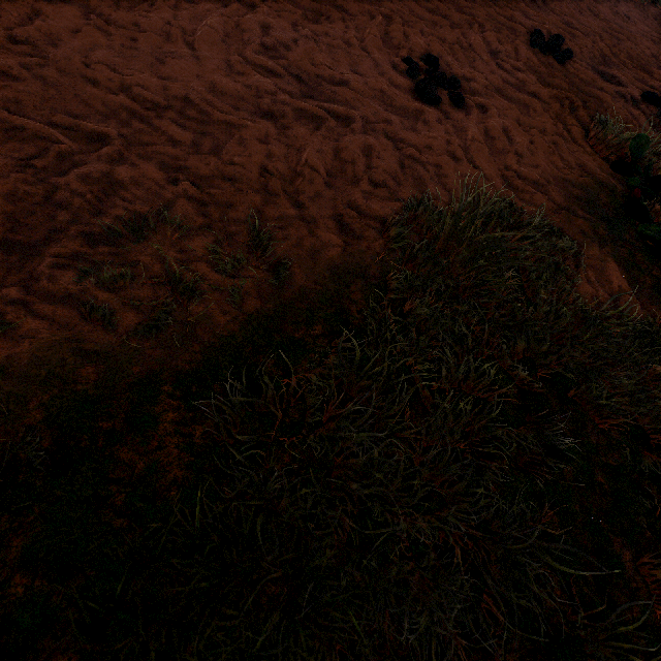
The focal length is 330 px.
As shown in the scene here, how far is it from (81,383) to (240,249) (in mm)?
764

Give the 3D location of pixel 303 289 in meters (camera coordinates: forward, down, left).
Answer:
(1.40, -0.17, 0.12)

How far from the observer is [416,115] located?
241 centimetres

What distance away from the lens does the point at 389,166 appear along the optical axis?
1.96 m

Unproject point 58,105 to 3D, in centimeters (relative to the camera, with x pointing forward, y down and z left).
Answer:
(157, -107, 130)

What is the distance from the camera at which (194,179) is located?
155 cm

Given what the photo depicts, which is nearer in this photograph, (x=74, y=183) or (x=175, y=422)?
(x=175, y=422)

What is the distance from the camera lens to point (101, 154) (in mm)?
1465

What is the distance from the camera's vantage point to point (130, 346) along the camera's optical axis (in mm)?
1120

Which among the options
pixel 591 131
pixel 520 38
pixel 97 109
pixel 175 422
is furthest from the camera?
pixel 520 38

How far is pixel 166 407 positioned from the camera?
1053mm

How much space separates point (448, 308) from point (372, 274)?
387 mm

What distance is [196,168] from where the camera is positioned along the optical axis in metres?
1.59

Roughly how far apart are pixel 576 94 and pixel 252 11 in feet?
10.8

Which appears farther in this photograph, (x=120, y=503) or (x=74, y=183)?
(x=74, y=183)

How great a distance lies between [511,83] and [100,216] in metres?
3.76

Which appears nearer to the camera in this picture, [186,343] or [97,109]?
[186,343]

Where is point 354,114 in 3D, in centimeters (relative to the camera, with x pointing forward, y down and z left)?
(212, -139, -16)

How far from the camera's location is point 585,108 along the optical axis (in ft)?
10.9

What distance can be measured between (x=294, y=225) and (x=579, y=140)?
2938 mm

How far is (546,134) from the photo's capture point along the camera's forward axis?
2.80m

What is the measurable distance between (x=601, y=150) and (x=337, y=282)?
10.0 feet

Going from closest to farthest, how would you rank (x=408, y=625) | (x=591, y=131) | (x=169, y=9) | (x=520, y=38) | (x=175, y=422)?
1. (x=408, y=625)
2. (x=175, y=422)
3. (x=169, y=9)
4. (x=591, y=131)
5. (x=520, y=38)
